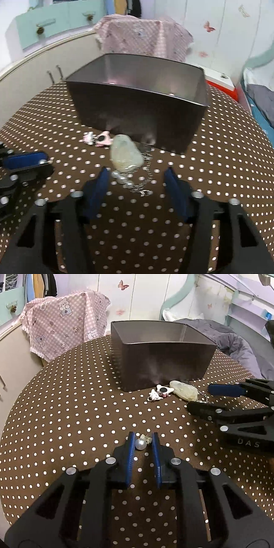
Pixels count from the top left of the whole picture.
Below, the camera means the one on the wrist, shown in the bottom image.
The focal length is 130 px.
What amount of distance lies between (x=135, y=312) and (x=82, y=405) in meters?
1.549

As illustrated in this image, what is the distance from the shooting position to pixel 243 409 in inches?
3.64

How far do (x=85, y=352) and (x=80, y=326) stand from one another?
62.8 cm

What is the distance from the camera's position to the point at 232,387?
0.455 ft

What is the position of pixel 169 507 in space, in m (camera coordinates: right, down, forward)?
(0.026, 0.085, 0.088)

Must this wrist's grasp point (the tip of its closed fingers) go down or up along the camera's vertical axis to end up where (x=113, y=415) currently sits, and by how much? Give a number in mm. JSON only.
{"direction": "up", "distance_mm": 23}

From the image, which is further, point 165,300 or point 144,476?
point 165,300

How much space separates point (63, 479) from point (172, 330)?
10.12 inches

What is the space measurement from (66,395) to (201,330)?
1.372 m

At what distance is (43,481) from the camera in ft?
0.289

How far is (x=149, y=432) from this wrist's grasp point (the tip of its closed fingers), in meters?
0.009

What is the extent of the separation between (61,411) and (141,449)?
105 mm

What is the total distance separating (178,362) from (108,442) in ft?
0.412

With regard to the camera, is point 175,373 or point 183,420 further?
point 175,373

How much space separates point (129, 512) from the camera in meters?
0.084

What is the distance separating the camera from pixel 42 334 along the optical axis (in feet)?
1.915

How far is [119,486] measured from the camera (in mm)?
65

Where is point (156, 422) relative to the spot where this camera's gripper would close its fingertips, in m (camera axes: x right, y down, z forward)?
(0.015, -0.016, 0.010)

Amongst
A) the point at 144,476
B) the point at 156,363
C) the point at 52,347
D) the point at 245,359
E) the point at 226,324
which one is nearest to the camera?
the point at 144,476

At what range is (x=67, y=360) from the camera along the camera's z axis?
0.204m

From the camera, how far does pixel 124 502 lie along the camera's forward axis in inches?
3.54

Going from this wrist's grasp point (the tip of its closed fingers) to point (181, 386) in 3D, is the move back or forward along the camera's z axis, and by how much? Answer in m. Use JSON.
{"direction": "forward", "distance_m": 0.036}

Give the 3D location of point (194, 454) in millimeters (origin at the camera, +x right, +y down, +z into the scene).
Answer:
(59, 46, 120)

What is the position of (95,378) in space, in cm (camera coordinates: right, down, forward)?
(-6.1, -4.7, 17.8)

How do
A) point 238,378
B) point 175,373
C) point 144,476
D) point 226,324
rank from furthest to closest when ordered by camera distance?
1. point 226,324
2. point 238,378
3. point 175,373
4. point 144,476

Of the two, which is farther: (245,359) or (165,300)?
(165,300)

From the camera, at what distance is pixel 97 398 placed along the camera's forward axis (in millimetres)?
156
